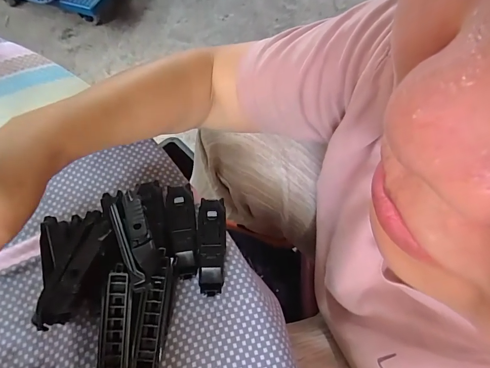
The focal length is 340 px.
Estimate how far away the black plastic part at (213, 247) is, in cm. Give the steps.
Opposite edges: (211, 200), (211, 296)
Physical span ≈ 7.5 cm
Apparent span = 296 - 200 = 96 px
Depth = focal length × physical span / apparent span = 340 × 7.5 / 96 = 26.6 cm
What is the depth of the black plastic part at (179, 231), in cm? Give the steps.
Opposite edges: (178, 186), (185, 278)
Physical span ≈ 7.3 cm
Apparent span = √((185 - 178)² + (278 - 186)²) = 92 px
Depth = focal length × physical span / apparent span = 340 × 7.3 / 92 = 27.0 cm
